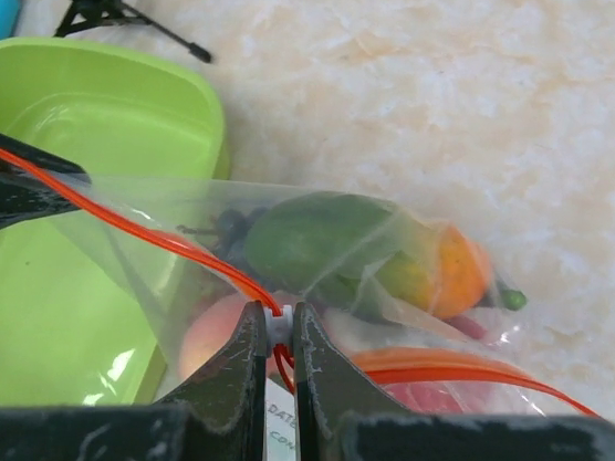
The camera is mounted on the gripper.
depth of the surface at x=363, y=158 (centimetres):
41.3
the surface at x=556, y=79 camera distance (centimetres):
39.6
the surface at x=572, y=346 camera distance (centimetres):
34.7
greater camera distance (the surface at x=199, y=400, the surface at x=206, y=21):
surface at x=206, y=21
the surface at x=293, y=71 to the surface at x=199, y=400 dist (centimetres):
41.1
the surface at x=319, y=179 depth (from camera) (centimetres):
41.6
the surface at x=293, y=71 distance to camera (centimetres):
44.7
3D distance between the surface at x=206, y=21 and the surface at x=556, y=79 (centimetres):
32.8
